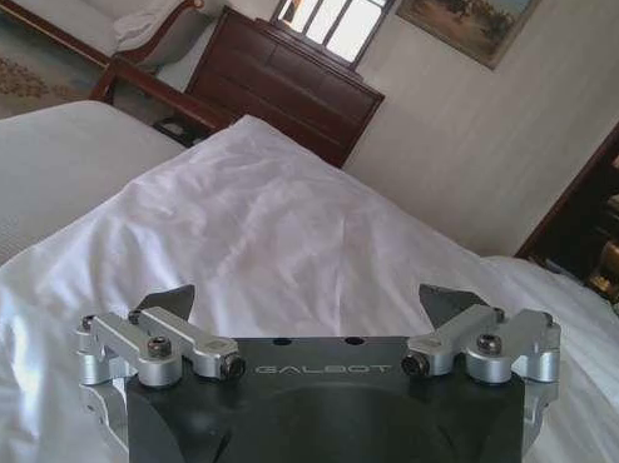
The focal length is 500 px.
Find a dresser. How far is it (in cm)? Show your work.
Location: (258, 71)
Endpoints: (206, 47), (363, 130)
Size in pixels = sqrt((363 - 206)**2 + (130 - 47)**2) = 178 px
Physical size ~ 112.5 cm
Depth = focal length * physical size / size in pixels = 500 * 112.5 / 178 = 316.0 cm
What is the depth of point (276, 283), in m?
0.796
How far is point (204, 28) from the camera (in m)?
3.204
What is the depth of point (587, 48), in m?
3.335
